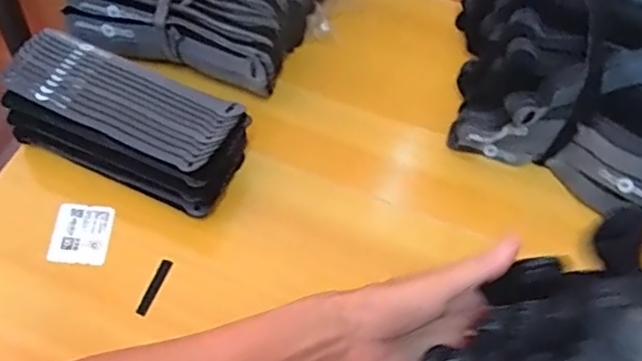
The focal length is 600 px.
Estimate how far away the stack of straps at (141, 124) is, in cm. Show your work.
Opposite edges: (7, 70), (238, 171)
Actual size ≈ 22.5 cm
Size in pixels = √((238 − 7)² + (171 − 70)²) = 252 px
Depth = focal length × actual size ÷ size in pixels = 600 × 22.5 ÷ 252 = 53.6 cm
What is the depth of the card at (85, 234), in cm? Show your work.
Opposite edges: (50, 235), (111, 234)
Actual size ≈ 5.3 cm
Size in pixels = √((111 − 50)² + (235 − 234)²) = 61 px
Depth = focal length × actual size ÷ size in pixels = 600 × 5.3 ÷ 61 = 52.1 cm
